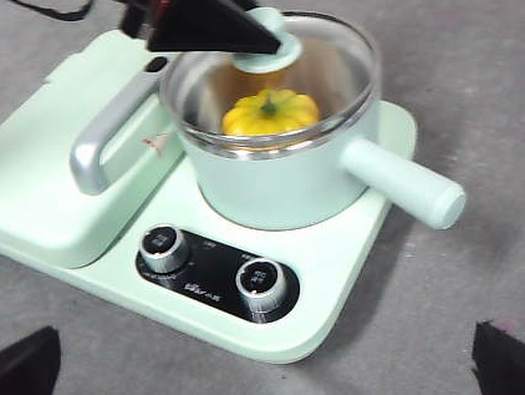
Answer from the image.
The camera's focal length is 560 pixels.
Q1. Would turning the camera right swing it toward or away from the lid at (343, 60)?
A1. toward

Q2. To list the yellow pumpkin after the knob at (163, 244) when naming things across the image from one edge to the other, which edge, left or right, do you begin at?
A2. left

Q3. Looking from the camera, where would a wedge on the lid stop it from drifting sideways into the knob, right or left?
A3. left

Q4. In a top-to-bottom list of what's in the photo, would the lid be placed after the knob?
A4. no

